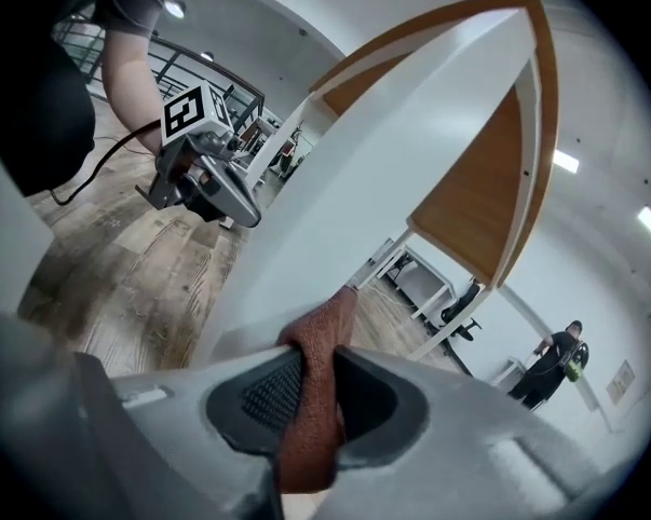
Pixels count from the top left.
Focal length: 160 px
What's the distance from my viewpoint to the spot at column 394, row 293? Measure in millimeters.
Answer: About 2678 millimeters.
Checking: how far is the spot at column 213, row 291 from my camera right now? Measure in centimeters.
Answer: Looks like 40.3 centimeters.
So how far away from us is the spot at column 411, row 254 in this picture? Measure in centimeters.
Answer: About 244.3 centimeters.
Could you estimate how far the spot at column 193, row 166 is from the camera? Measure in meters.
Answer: Its depth is about 0.143 meters.
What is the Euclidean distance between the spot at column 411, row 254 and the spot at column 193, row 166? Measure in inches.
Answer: 108.8 inches
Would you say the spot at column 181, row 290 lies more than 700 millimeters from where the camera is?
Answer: Nope.
